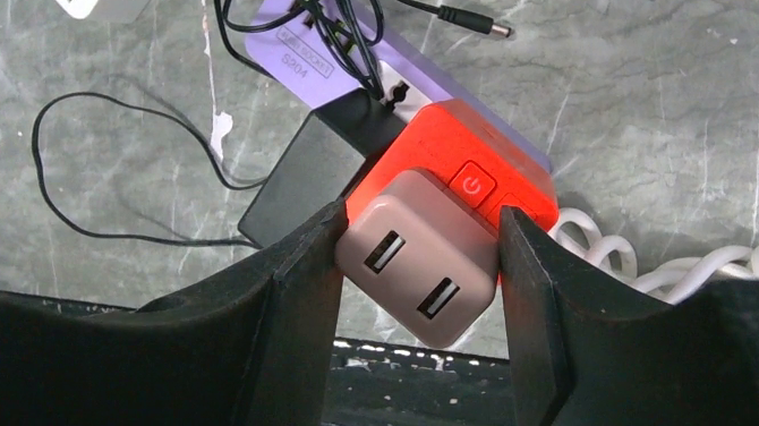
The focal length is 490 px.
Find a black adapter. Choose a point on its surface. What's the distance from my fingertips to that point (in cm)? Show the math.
Where the fingertips would meet: pixel (426, 214), depth ≈ 14.9 cm
Black adapter: pixel (347, 131), depth ≈ 19.7 cm
Forward = object depth - fingertip depth = 19.7 - 14.9 = 4.8 cm
Right of the fingertips ≈ -3.3 cm
Down from the fingertips ≈ -2.7 cm
Straight-line distance = √(forward² + right² + down²) = √(4.8² + (-3.3)² + (-2.7)²) = 6.4 cm
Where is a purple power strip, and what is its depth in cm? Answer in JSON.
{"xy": [287, 50], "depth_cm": 23.6}
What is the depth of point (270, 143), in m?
0.28
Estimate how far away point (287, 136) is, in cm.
27.6
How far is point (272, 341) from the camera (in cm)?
7.9
